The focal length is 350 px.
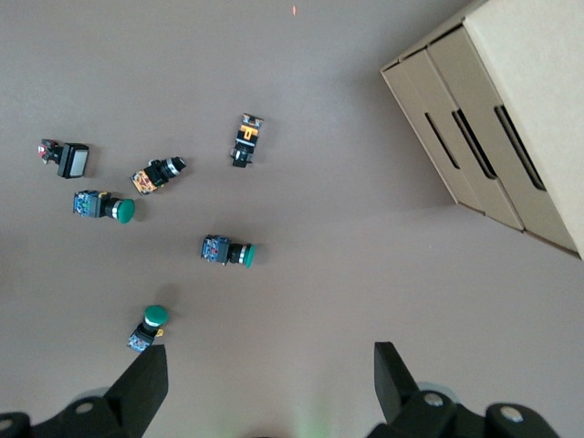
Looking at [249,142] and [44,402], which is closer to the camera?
[249,142]

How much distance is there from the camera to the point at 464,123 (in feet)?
1.197

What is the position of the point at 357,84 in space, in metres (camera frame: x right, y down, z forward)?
(0.092, -0.198, 0.511)

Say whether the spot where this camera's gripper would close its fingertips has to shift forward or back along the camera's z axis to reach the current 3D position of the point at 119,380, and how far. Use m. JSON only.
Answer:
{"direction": "back", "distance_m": 0.045}

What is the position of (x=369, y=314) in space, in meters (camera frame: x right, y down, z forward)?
(0.129, 0.162, 0.608)

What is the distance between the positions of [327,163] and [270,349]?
336mm

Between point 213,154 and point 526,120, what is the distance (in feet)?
1.303

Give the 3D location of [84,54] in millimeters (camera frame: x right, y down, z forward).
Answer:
(-295, -234, 492)

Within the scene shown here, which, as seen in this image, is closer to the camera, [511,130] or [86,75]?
[511,130]

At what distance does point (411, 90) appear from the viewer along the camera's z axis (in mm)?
447

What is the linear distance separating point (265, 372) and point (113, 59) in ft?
1.834

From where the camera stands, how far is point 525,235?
0.578 metres

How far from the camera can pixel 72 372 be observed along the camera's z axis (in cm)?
62.3

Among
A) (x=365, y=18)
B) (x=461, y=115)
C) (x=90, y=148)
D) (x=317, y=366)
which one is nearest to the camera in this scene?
(x=461, y=115)

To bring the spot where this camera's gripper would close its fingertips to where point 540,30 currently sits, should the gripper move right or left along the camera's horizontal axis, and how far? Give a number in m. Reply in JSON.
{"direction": "right", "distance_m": 0.201}

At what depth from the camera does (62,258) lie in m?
0.568

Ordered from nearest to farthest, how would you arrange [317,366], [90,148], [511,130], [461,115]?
[511,130] → [461,115] → [90,148] → [317,366]

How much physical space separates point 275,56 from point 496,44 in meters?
0.308

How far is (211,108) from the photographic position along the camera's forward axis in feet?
1.688

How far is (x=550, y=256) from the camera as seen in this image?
1.932 ft

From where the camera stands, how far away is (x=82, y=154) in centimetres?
51.1

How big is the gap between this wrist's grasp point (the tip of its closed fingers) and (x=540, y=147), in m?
0.280

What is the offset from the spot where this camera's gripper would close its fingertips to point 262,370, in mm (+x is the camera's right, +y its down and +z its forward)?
(-46, 211, 468)

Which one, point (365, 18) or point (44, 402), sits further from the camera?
point (44, 402)

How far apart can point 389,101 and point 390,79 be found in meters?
0.033

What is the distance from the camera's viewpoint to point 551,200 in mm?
308

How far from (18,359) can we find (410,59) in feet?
2.550
